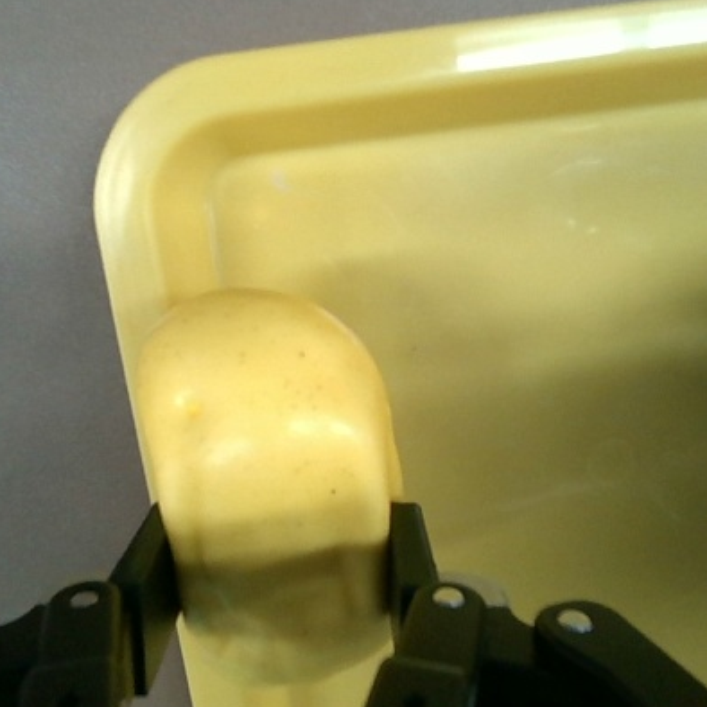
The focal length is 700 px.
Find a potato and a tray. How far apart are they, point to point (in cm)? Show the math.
Potato: pixel (266, 444), depth: about 13.3 cm
Tray: pixel (558, 302), depth: about 21.2 cm
Gap in the image plane: about 8.6 cm
Depth gap = 21.2 - 13.3 = 7.9 cm
Total distance = sqrt(gap in the image plane^2 + depth gap^2) = sqrt(8.6^2 + 7.9^2) = 11.7 cm
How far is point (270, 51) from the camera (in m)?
0.17
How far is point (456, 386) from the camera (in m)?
0.22
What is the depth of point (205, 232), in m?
0.20
